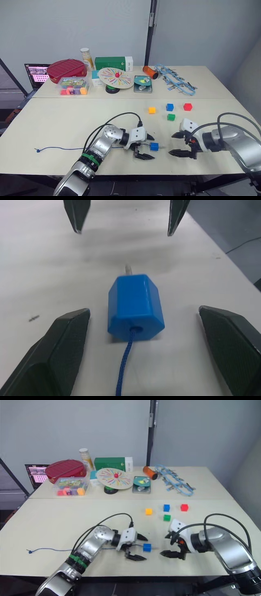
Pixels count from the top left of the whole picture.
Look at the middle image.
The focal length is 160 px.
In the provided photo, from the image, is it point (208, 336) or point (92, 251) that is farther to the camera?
point (92, 251)

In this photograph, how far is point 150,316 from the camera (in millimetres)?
79

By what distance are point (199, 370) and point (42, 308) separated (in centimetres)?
11.3

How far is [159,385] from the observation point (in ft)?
0.273

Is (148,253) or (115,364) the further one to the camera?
(148,253)

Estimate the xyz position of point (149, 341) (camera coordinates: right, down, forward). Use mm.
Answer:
(12, 27, 99)

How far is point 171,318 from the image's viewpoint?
0.108 m

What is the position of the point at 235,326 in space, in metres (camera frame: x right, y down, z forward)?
(0.044, 0.012, 0.067)

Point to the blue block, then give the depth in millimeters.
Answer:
(134, 307), 82 millimeters

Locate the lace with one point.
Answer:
(121, 373)

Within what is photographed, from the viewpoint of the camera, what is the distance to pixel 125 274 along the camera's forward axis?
0.136 meters

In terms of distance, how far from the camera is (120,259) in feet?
0.490

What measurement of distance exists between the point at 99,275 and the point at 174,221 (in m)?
0.072

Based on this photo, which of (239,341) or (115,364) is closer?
(239,341)

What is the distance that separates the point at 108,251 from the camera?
0.158 meters

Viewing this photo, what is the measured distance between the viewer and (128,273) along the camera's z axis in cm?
13.6

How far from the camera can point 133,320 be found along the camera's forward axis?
8.0 cm

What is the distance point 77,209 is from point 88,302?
0.072m

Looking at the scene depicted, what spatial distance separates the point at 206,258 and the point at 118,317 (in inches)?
4.29
